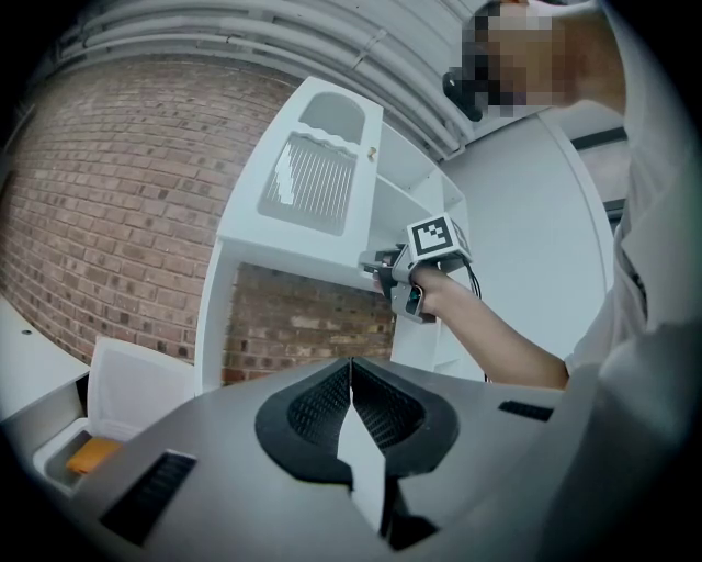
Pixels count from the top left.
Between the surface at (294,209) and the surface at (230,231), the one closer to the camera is the surface at (230,231).
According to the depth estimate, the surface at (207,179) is four hundred fifty-nine millimetres from the camera.
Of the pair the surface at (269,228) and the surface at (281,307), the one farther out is the surface at (281,307).
